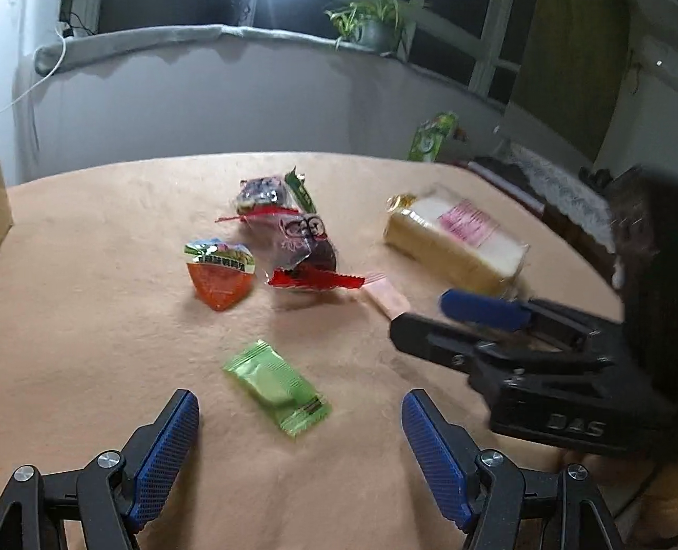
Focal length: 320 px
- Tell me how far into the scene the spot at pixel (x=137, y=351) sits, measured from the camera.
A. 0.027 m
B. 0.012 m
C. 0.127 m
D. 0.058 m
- C. 0.127 m
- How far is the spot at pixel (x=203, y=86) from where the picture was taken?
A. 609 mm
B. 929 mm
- A. 609 mm
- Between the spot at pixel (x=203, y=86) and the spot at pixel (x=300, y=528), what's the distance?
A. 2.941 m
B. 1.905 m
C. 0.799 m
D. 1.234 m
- C. 0.799 m
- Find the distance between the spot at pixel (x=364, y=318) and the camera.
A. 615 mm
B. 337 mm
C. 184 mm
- C. 184 mm
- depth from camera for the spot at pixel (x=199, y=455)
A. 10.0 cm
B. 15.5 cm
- A. 10.0 cm
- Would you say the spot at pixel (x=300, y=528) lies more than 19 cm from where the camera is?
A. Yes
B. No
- B. No
